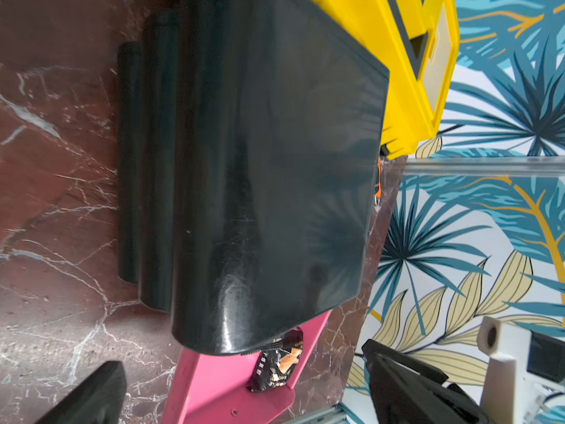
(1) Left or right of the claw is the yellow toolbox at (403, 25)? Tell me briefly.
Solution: Right!
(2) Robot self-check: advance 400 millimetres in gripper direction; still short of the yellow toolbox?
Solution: no
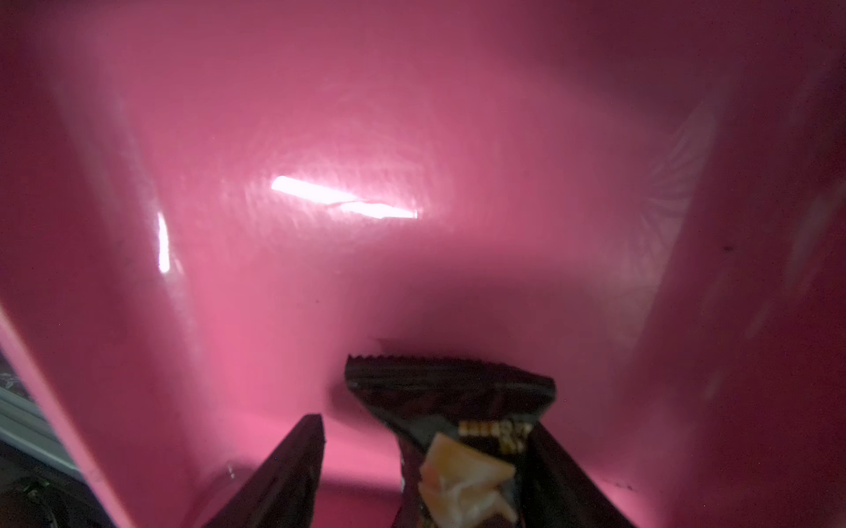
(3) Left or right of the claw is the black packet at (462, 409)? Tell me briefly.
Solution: Right!
